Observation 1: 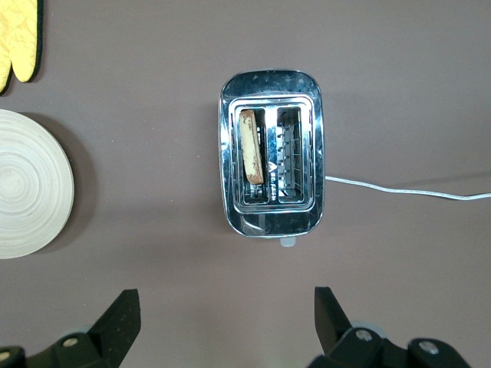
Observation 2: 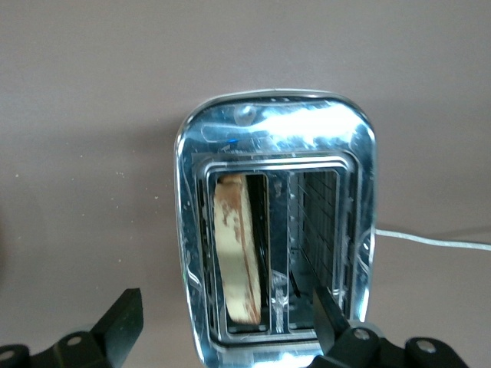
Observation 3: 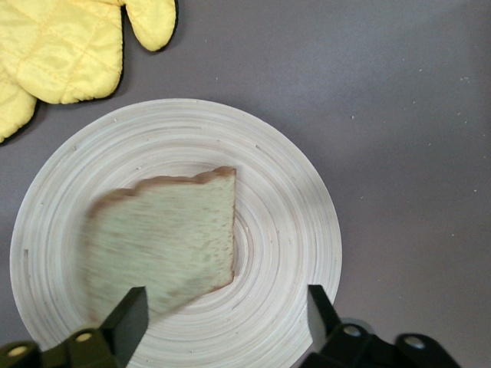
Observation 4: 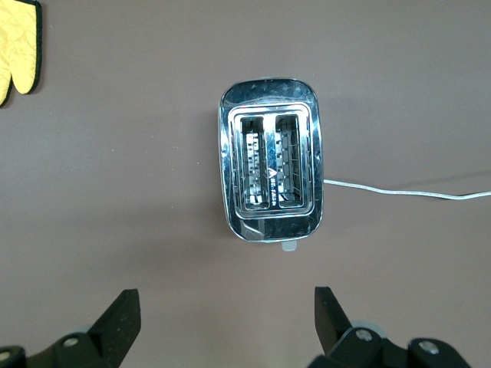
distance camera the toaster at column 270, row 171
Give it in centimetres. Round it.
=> 45 cm
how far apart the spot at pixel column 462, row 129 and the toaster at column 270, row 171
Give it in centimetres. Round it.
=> 46 cm
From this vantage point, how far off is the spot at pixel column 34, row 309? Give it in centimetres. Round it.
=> 66 cm
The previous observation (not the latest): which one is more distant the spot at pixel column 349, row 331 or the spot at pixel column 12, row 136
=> the spot at pixel column 12, row 136
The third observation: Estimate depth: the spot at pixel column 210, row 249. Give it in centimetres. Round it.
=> 28 cm
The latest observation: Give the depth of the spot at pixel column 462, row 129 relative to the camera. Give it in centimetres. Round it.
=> 62 cm
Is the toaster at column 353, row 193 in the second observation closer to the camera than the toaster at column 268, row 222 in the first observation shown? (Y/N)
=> Y
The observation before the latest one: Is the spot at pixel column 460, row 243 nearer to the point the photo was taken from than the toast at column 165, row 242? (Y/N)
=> N
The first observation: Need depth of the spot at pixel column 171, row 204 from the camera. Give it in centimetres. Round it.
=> 63 cm
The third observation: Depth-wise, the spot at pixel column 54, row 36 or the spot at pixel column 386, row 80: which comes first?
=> the spot at pixel column 54, row 36
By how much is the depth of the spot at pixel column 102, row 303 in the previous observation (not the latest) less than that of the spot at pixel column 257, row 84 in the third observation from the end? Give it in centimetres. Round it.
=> 10 cm
